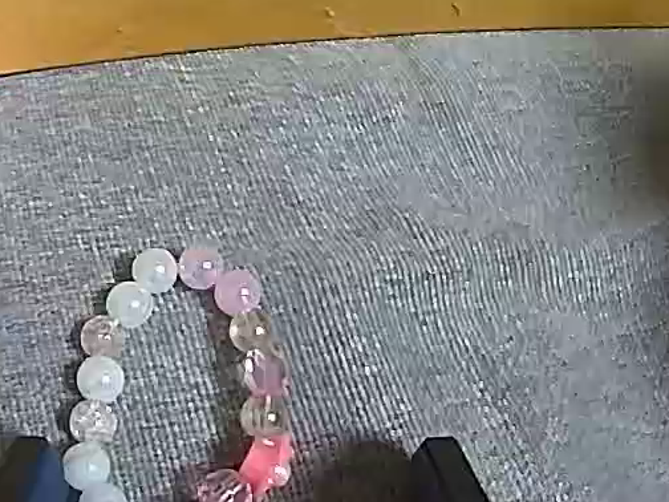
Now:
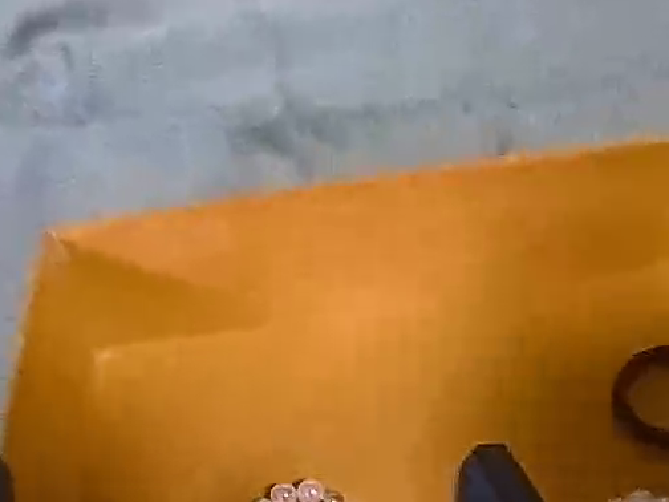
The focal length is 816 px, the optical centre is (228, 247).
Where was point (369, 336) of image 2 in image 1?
out of view
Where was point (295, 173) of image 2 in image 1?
out of view
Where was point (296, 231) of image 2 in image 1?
out of view
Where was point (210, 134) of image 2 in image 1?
out of view
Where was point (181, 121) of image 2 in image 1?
out of view
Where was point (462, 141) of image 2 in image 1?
out of view
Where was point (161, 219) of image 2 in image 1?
out of view
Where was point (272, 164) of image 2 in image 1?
out of view
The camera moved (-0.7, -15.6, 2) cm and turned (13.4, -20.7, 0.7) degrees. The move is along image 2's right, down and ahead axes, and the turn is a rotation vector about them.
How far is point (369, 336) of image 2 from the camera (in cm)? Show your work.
Same point in image 1: out of view, so can't triangulate
Depth ≈ 28.1 cm
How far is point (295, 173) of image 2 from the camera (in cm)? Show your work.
Same point in image 1: out of view, so can't triangulate
Depth ≈ 36.0 cm
